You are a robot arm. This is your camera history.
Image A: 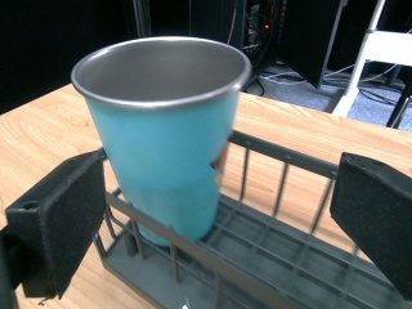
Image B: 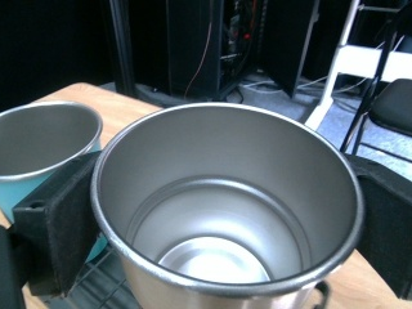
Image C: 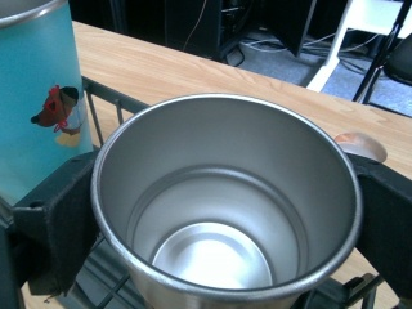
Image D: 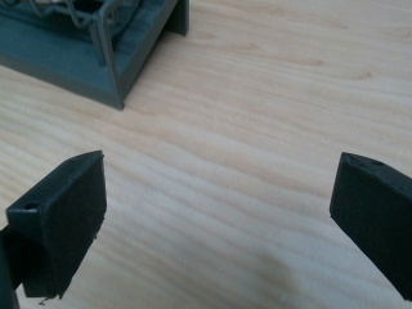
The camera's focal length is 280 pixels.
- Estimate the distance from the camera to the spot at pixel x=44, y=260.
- 61 mm
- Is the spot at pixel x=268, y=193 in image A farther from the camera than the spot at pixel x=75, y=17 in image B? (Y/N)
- N
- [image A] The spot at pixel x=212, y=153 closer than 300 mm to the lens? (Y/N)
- Y
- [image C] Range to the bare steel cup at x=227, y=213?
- 131 mm
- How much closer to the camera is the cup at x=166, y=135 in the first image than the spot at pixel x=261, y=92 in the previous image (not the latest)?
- 246 mm
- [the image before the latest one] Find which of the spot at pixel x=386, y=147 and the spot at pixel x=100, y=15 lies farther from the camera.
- The spot at pixel x=100, y=15
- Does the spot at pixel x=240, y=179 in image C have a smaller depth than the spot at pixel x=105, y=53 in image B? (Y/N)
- Y
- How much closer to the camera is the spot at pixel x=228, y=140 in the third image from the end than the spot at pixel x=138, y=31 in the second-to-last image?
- 1367 mm
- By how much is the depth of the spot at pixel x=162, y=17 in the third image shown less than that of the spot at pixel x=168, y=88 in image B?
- 219 mm
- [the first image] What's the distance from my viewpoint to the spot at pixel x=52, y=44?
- 1108 mm
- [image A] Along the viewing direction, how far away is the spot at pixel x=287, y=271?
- 178 mm
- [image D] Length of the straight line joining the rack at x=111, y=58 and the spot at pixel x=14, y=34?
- 97 mm
